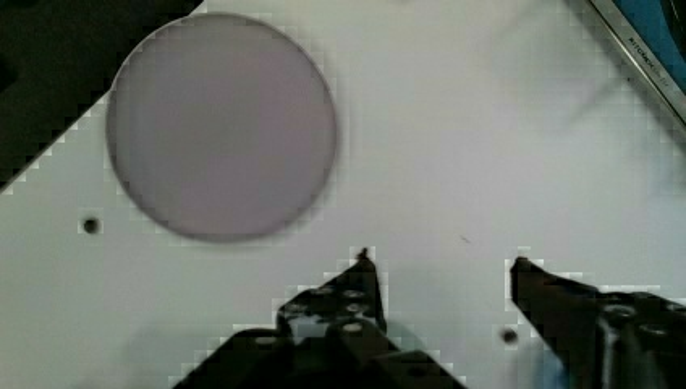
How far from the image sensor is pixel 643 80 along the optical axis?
46.0 centimetres

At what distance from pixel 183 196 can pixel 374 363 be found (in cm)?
37.2

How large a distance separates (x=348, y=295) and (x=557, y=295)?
0.065 metres

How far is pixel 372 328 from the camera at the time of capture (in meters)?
0.111

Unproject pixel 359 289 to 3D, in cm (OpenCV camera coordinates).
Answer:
(0.3, 2.7, 13.5)

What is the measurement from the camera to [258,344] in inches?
3.99

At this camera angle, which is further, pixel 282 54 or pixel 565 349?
pixel 282 54

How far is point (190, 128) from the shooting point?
422 millimetres

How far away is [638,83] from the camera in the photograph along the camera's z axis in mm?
460

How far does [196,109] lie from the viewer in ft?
1.384

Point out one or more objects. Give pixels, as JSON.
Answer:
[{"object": "white table", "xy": [452, 138]}]

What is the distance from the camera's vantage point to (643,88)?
46.0 centimetres

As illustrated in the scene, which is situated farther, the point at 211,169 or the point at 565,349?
the point at 211,169

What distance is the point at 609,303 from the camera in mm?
129

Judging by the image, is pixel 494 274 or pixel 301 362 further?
pixel 494 274

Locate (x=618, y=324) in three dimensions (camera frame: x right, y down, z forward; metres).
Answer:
(0.063, 0.032, 0.118)

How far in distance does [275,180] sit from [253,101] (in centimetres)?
7.0

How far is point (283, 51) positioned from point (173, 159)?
13.2 centimetres
